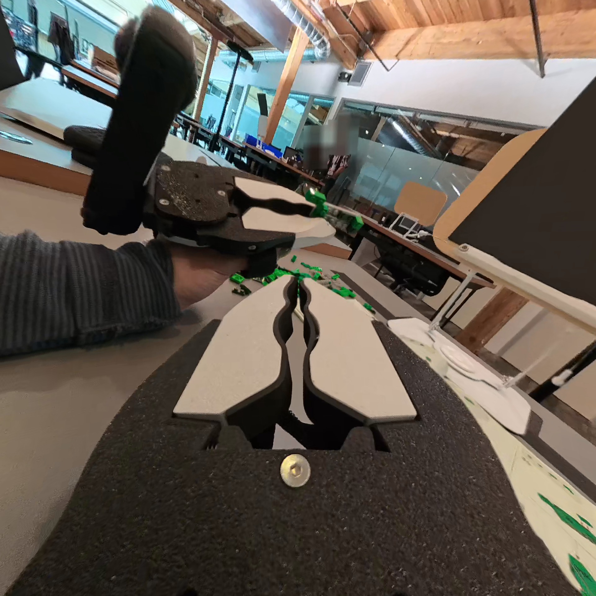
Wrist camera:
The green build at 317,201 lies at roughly 0.2 m from the camera.
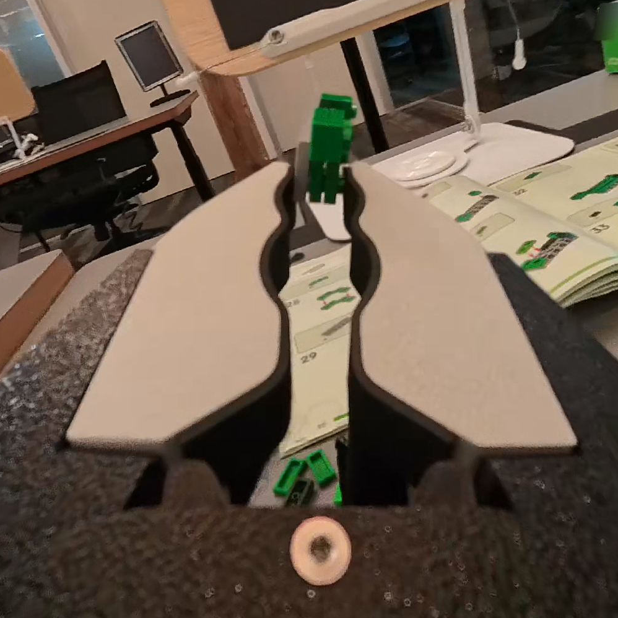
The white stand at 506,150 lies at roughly 0.4 m from the camera.
